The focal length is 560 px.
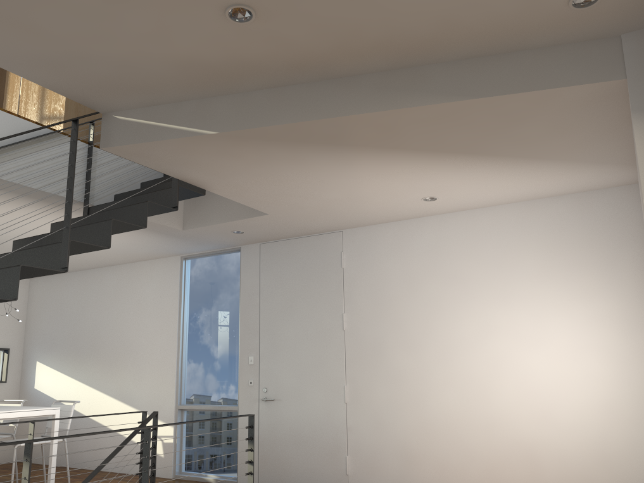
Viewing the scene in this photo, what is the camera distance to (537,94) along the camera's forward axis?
8.35 ft

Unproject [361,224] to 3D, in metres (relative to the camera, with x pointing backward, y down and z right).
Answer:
(-4.73, -0.14, 0.34)

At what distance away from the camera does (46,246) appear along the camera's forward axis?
9.61 ft

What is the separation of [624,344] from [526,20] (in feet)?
7.67

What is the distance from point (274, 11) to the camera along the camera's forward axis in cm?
227

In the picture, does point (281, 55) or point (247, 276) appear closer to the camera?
point (281, 55)

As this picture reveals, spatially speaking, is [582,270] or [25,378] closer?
[582,270]

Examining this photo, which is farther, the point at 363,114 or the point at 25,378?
the point at 25,378

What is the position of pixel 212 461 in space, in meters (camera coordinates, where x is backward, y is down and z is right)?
(-5.26, 2.08, -1.04)

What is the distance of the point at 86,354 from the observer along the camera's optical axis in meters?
6.31

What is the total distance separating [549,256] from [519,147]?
3.86 ft

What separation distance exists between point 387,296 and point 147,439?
2.23 meters

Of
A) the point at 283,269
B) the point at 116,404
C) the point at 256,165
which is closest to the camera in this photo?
the point at 256,165

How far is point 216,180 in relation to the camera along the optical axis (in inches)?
142

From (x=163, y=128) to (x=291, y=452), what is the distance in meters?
3.02

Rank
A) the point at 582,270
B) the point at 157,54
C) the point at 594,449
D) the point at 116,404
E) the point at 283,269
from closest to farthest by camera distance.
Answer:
the point at 157,54 < the point at 594,449 < the point at 582,270 < the point at 283,269 < the point at 116,404

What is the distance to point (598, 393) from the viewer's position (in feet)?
12.0

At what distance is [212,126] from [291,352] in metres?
2.57

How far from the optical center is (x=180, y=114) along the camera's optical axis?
2.98 m

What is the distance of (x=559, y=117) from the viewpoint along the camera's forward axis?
2.78 m

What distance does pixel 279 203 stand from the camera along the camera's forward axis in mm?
4116

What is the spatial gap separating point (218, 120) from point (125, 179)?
5.83ft

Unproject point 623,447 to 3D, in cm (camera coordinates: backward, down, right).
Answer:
(-354, 131, 192)
